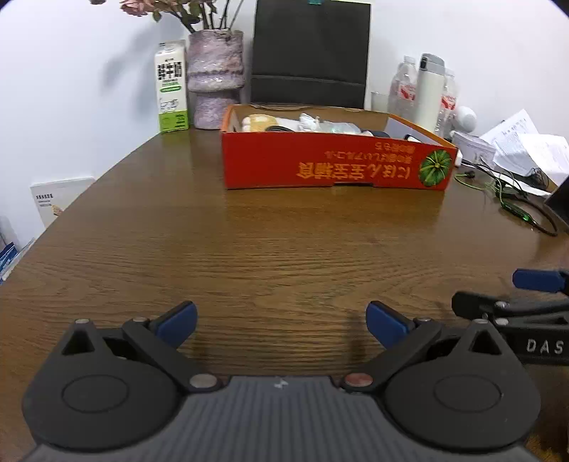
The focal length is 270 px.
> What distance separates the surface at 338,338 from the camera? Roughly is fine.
0.15m
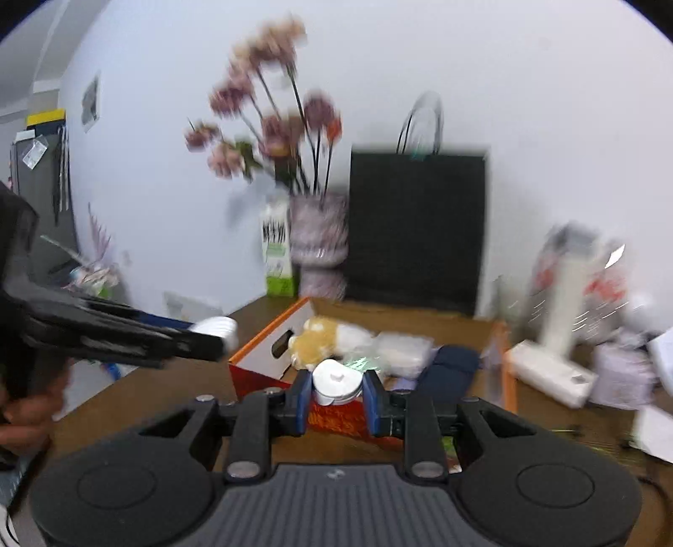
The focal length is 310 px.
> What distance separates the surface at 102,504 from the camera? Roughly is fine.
0.04m
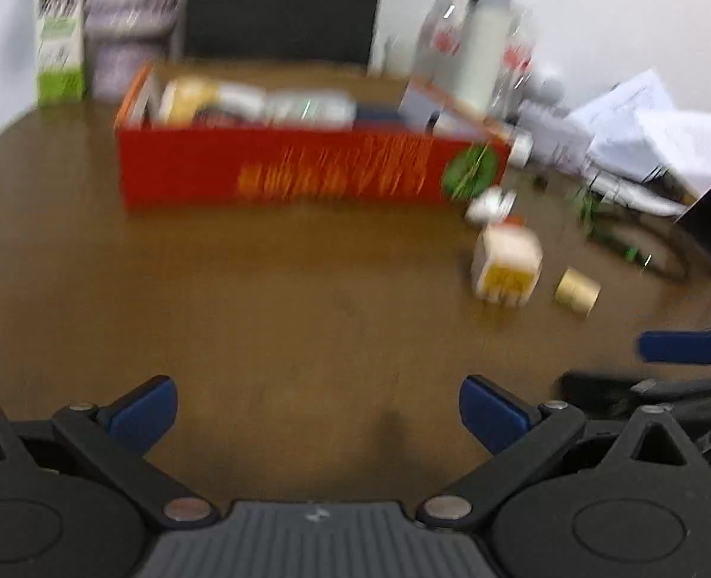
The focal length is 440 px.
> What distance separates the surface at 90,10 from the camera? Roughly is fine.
0.42m
